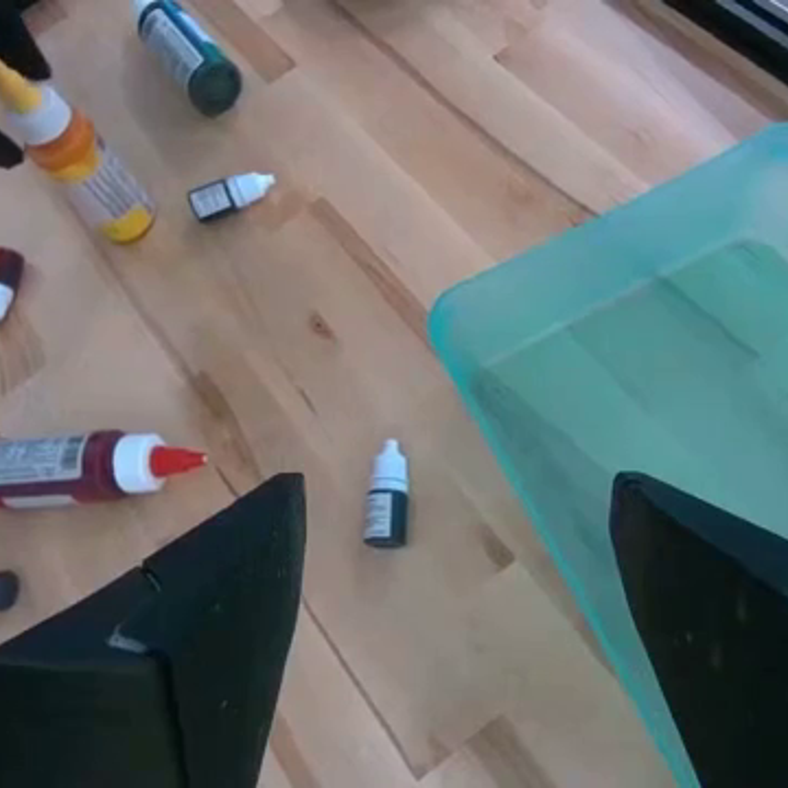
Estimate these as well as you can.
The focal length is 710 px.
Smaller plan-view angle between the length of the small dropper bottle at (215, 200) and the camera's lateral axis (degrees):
22
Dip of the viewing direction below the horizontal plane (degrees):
65
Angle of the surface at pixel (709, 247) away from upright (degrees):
90
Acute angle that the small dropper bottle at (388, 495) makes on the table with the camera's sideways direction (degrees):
87
